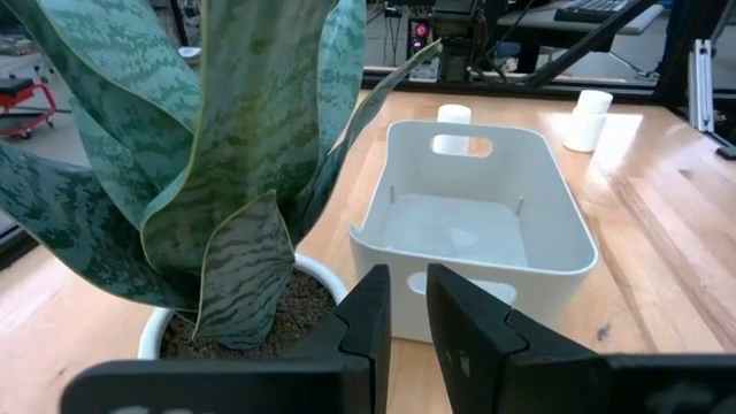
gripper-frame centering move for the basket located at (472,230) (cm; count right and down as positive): [8.1, 7.7]
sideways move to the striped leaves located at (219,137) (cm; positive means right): -4.0
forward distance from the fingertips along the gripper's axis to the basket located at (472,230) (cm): 21.6
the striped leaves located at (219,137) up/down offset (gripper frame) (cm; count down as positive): -4.4
